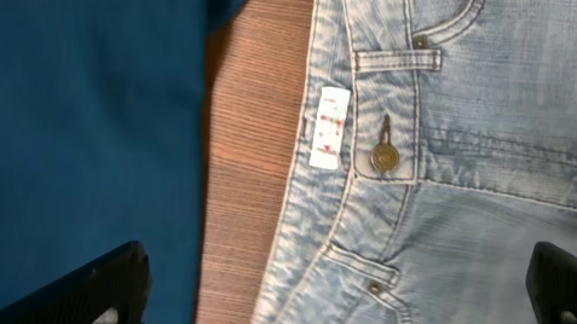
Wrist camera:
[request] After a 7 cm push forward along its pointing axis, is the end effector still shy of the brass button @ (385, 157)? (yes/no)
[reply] Yes.
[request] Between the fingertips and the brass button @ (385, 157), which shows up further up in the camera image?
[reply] The brass button @ (385, 157).
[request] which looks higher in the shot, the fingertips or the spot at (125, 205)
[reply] The spot at (125, 205).
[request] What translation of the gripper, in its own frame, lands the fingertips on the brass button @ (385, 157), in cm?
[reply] Right by 2.7 cm, down by 5.6 cm, forward by 14.1 cm.
